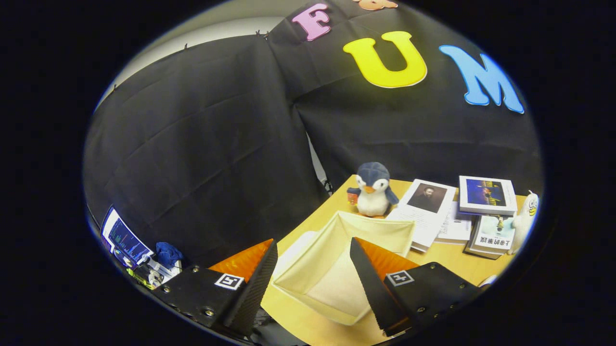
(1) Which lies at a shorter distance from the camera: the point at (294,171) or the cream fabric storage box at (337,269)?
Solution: cream fabric storage box at (337,269)
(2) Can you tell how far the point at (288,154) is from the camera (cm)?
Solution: 95.3
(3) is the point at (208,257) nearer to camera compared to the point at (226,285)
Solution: no
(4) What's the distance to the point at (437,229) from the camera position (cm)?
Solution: 29.1
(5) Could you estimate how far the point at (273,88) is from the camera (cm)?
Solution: 78.7
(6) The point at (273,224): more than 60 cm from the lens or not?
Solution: yes
